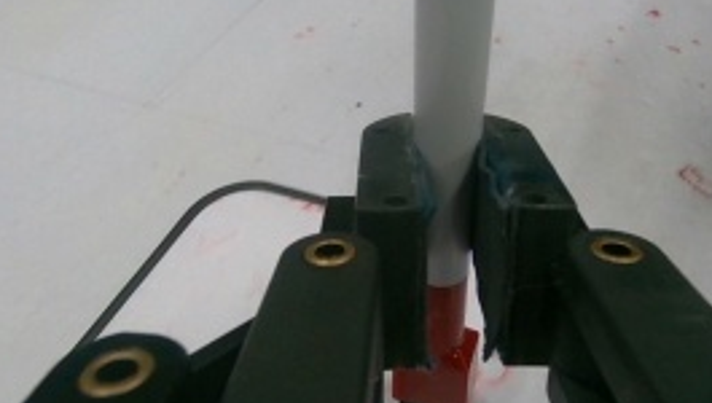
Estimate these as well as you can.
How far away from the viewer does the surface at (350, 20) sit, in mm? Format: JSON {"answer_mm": 259}
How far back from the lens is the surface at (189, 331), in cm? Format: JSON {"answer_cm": 15.4}
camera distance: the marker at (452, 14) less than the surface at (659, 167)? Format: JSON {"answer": true}
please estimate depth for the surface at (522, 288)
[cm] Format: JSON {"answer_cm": 7.9}
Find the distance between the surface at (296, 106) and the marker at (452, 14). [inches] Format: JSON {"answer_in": 5.9}
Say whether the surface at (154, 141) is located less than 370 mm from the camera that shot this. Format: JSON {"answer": true}
